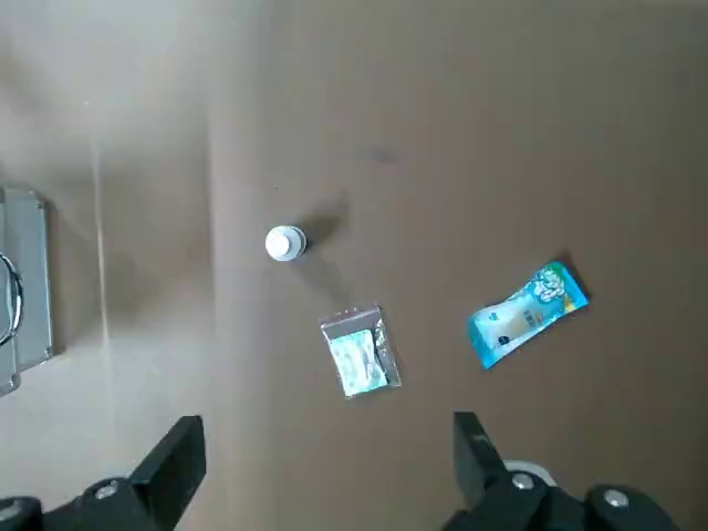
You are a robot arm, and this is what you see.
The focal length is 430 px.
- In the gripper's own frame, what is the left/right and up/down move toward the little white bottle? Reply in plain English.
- That's 7.9 centimeters to the left and 3.9 centimeters up.
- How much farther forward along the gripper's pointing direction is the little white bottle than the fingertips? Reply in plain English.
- Estimated 37.3 centimeters.
